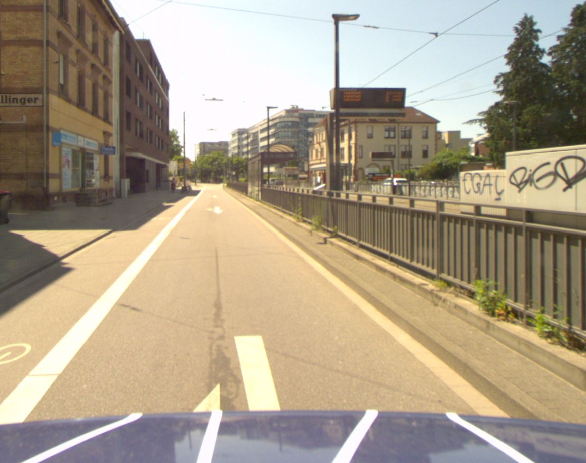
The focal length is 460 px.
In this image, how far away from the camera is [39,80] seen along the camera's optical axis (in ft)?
58.9

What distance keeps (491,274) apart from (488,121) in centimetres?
4551

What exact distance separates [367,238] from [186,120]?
200 feet

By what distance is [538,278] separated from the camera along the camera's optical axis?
12.8ft

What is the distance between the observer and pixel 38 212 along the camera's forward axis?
18569mm

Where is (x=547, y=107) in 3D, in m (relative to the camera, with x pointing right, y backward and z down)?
(20.78, -41.92, -10.63)

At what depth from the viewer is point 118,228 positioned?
14.7 metres

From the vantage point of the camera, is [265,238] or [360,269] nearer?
[360,269]

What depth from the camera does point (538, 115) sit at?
1646 inches

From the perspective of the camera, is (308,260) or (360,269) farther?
(308,260)

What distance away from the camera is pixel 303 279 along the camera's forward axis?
7432 millimetres

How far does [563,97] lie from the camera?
4386 centimetres

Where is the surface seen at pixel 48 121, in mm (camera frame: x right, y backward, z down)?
(-10850, -18278, -4772)

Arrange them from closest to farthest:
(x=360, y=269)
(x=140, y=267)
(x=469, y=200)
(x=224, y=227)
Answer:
(x=469, y=200) → (x=360, y=269) → (x=140, y=267) → (x=224, y=227)

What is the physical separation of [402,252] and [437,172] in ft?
219

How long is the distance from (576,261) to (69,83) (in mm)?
22860

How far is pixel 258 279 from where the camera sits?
750cm

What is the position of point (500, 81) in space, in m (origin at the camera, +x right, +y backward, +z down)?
(18.55, -45.02, -14.07)

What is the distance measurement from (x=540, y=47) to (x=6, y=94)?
43.6m

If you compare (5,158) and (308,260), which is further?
(5,158)

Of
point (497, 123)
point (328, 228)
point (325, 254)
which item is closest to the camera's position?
point (325, 254)

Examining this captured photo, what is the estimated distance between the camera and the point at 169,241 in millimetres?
11701

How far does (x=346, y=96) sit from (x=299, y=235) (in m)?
3.60
